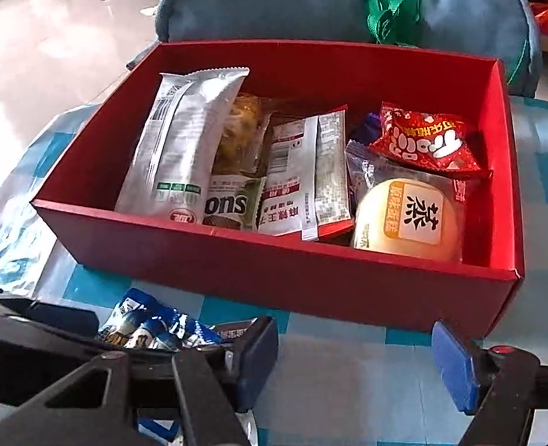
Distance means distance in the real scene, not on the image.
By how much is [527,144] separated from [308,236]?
195mm

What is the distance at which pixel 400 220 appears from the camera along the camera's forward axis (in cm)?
21.5

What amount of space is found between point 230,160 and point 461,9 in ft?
0.843

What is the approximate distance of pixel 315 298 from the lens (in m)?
0.225

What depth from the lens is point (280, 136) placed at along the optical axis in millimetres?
320

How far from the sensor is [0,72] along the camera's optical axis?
1.211 meters

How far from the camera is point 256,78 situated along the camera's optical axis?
33.9 centimetres

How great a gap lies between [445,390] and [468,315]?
43 millimetres

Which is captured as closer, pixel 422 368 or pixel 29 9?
pixel 422 368

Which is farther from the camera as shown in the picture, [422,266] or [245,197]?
[245,197]

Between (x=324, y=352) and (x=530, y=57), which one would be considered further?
(x=530, y=57)

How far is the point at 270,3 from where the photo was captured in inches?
13.46

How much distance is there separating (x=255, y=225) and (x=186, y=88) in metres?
0.109

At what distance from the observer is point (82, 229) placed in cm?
24.6

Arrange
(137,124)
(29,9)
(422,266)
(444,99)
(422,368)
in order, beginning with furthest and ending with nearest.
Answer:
(29,9), (137,124), (444,99), (422,368), (422,266)

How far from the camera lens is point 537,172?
27.6 cm

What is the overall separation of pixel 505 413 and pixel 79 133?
296 millimetres

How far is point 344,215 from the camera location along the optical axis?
0.245 metres

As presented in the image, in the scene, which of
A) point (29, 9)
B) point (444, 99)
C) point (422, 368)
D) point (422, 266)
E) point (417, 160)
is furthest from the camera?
point (29, 9)

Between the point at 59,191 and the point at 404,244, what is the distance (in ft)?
0.719

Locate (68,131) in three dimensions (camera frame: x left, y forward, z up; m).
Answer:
(0.210, 0.396, 0.090)

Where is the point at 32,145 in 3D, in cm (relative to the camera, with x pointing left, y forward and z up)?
(25.2, 39.3, 7.8)

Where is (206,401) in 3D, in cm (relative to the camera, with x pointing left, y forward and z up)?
(1.3, 7.4, -3.2)
